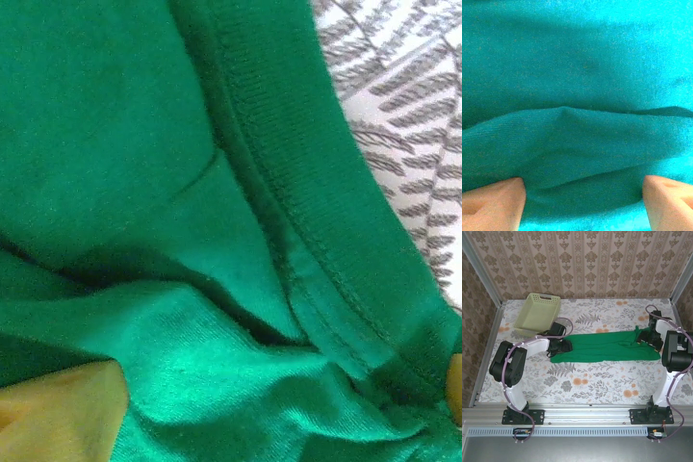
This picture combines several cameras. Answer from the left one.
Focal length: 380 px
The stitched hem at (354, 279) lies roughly 0.03 m from the fingertips.
